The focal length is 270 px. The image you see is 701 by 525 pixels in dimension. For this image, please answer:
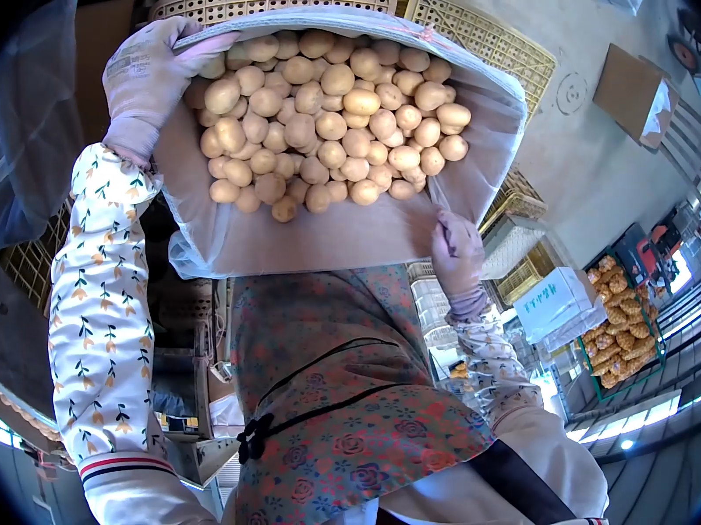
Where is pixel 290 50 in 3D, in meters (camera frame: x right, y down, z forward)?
(-0.081, -0.277, 0.269)

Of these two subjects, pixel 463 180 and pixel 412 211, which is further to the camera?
pixel 412 211

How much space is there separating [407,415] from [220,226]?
365 millimetres

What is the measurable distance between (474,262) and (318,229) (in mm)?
252

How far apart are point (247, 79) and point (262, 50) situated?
0.062 metres

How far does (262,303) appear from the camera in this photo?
46.9cm

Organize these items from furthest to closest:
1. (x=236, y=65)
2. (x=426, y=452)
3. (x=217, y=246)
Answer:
(x=217, y=246)
(x=236, y=65)
(x=426, y=452)

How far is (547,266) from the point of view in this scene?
5.169 ft

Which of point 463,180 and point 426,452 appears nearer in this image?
point 426,452

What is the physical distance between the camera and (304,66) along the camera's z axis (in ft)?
0.953

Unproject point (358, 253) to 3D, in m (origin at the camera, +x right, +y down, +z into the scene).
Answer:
(0.013, -0.014, 0.423)

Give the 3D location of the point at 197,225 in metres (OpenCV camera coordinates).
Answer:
(-0.204, -0.049, 0.317)

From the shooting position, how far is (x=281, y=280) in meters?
0.470

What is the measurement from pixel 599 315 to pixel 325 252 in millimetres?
2025

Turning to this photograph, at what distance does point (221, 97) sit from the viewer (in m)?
0.258

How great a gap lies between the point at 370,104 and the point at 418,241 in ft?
0.782

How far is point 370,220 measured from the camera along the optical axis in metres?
0.476

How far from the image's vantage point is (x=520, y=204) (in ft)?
3.434

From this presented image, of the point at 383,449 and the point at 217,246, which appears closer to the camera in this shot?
the point at 383,449

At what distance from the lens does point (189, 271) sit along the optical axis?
367 mm

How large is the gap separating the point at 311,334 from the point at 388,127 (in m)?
0.330

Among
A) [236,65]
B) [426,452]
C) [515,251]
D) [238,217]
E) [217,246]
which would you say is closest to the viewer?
[426,452]

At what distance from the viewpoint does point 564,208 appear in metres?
1.814
